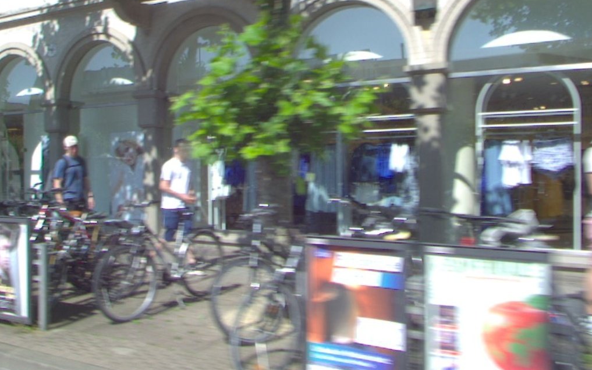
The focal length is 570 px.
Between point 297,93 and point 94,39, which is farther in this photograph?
point 94,39

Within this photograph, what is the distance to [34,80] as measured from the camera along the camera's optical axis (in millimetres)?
12315

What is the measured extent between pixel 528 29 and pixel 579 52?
1234 mm

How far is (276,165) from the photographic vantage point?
5.19m

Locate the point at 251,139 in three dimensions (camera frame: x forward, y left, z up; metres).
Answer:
(5.09, 0.40, 0.40)

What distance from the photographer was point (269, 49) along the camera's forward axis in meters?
5.01

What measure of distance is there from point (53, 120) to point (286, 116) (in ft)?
26.7

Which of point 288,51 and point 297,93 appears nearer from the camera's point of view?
point 297,93

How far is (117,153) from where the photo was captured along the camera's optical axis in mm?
12020

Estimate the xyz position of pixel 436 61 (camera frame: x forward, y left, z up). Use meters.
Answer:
(8.00, -1.91, 1.63)

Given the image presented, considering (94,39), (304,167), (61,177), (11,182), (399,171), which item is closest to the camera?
(61,177)

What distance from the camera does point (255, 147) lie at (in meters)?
4.91

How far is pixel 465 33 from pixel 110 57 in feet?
22.5

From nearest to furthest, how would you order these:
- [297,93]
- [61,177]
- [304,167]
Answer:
1. [297,93]
2. [61,177]
3. [304,167]

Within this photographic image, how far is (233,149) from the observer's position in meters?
4.87

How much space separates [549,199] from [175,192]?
842cm

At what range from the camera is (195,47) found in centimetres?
1041

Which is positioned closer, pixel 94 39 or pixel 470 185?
pixel 470 185

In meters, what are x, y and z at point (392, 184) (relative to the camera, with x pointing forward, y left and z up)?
(9.52, -1.55, 0.01)

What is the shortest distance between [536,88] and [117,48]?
8.80m

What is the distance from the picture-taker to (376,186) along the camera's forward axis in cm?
970

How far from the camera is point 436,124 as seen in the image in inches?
318

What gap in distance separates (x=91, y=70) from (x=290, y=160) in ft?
26.7
